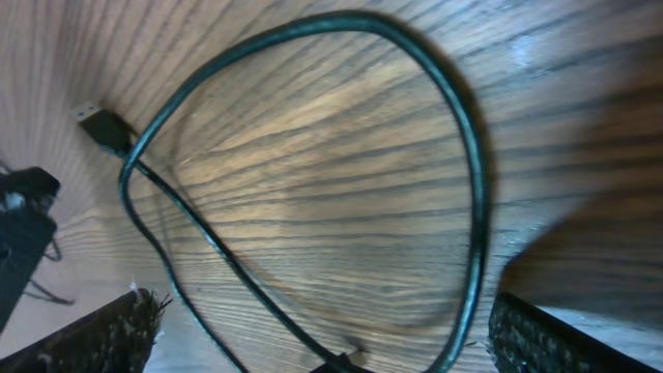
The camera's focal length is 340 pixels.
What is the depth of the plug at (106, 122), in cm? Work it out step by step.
True span ≈ 1.8 cm
Opposite edges: (93, 138), (115, 114)
Apparent span = √((115 − 93)² + (138 − 114)²) = 33 px
Depth = focal length × true span / apparent span = 340 × 1.8 / 33 = 18.5 cm
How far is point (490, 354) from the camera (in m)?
0.113
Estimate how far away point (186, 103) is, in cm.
14.7
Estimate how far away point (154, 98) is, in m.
0.160
